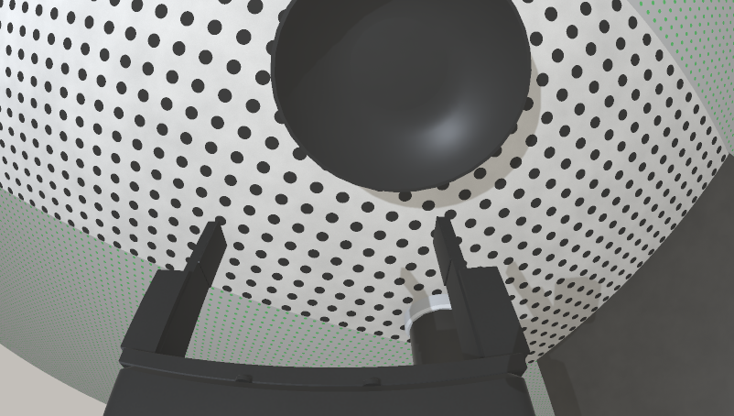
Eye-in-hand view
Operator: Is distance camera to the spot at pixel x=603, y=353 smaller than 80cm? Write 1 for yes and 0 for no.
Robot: 1
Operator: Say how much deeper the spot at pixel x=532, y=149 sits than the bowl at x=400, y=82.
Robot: By about 4cm.
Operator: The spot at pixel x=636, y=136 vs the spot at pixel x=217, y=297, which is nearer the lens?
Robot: The spot at pixel x=636, y=136 is closest.
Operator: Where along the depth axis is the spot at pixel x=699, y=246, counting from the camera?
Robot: The depth is 34cm.
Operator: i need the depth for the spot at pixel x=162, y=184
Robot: That's 31cm.
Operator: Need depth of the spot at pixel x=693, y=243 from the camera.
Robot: Roughly 35cm.
